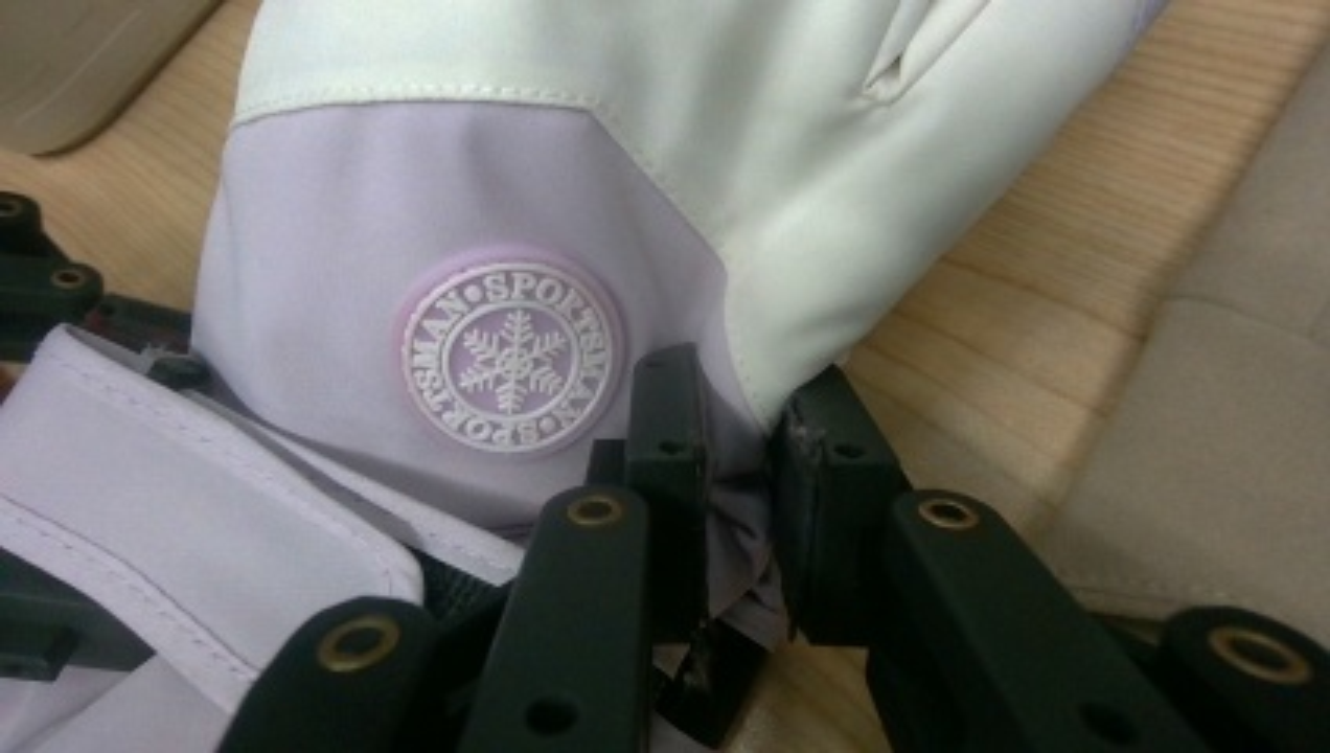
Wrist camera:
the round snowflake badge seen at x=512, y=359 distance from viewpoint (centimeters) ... 8
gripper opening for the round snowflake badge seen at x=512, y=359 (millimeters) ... 25
